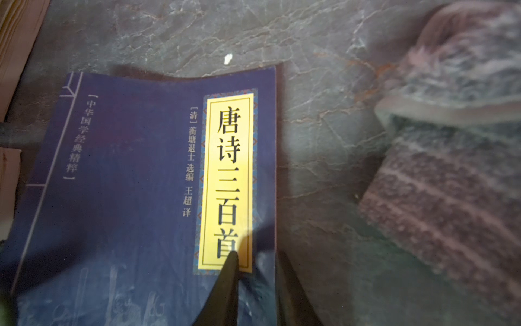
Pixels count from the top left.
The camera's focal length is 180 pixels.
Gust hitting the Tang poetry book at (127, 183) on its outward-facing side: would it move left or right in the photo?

right

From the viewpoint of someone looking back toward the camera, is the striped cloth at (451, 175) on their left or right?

left

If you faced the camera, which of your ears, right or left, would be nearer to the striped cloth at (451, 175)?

left

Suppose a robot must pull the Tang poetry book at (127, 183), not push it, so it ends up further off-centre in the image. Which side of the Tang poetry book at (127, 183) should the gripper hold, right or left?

left

